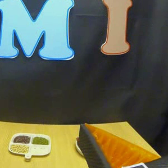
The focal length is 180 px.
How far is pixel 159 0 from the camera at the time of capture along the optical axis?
83.2 cm

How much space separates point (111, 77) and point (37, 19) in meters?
0.457

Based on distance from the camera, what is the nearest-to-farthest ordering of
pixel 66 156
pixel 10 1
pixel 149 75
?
pixel 66 156 < pixel 10 1 < pixel 149 75

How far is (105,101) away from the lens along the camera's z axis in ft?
2.972

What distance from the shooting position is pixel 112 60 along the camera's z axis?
858 millimetres

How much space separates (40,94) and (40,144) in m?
0.270

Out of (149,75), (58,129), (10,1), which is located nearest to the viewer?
(10,1)

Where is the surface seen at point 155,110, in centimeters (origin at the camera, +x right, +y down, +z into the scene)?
(40.5, 17.7, 96.9)

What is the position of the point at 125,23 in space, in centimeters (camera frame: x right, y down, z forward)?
(21.1, -31.7, 82.8)

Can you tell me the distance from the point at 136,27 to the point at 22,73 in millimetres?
602

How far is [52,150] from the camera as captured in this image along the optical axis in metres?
0.671

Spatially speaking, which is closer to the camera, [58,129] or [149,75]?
[58,129]

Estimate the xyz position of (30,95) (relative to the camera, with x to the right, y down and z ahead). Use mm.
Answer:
(-246, 63, 827)

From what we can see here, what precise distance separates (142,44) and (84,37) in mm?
299

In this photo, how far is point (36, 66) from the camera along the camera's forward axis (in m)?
0.798

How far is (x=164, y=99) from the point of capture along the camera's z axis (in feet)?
3.155

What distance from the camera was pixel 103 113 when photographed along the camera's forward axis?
921mm

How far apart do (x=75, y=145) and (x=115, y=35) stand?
1.913 ft

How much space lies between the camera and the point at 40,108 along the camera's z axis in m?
0.852

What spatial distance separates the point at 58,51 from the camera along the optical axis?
798 mm

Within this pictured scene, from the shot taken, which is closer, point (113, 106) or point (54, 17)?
point (54, 17)

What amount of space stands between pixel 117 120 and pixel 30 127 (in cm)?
43.7

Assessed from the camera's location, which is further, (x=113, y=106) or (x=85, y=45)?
(x=113, y=106)
